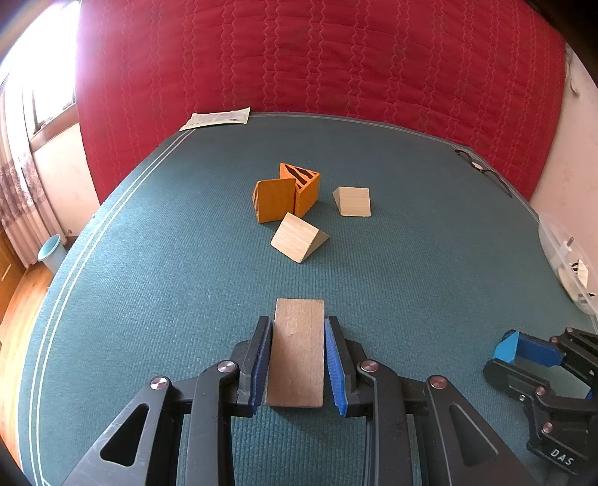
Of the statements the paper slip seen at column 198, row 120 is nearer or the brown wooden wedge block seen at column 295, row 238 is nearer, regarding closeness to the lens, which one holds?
The brown wooden wedge block is nearer
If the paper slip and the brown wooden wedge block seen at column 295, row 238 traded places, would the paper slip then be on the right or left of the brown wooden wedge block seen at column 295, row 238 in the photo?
Right
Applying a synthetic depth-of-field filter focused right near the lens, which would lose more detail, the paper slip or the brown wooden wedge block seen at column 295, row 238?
The paper slip
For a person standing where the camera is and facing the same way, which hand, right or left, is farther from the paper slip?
Right
